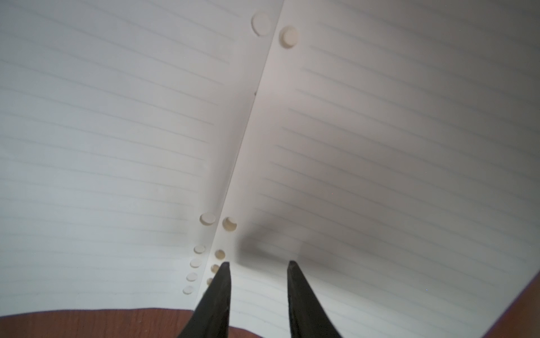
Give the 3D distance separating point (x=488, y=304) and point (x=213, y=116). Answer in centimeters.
17

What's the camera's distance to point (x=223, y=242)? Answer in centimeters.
10

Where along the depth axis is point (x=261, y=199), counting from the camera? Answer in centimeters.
10

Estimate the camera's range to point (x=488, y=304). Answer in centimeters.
10

